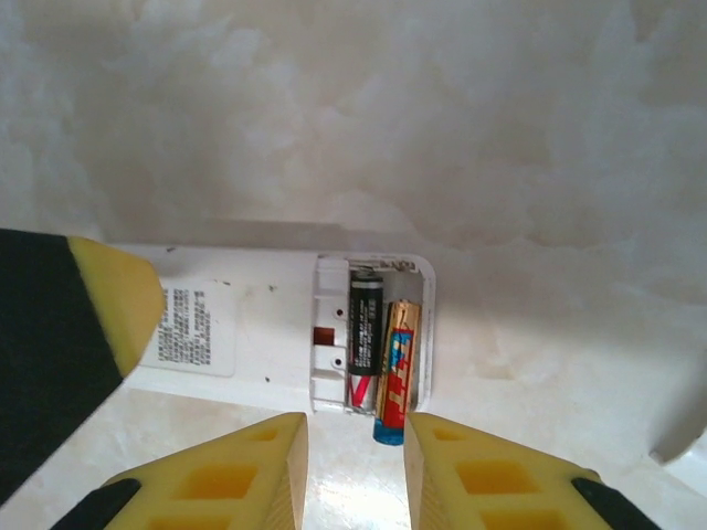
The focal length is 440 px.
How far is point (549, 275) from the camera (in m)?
0.13
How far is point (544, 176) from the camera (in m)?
0.13
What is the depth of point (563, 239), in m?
0.13
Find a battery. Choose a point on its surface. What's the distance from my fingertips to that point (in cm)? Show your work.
Where the fingertips would meet: pixel (356, 433), depth ≈ 9.3 cm
Battery: pixel (403, 314), depth ≈ 13.4 cm
Forward = object depth - fingertip depth = 13.4 - 9.3 = 4.1 cm
Right of the fingertips ≈ 1.5 cm
Down from the fingertips ≈ -2.2 cm
Total distance = sqrt(forward^2 + right^2 + down^2) = sqrt(4.1^2 + 1.5^2 + (-2.2)^2) = 4.9 cm
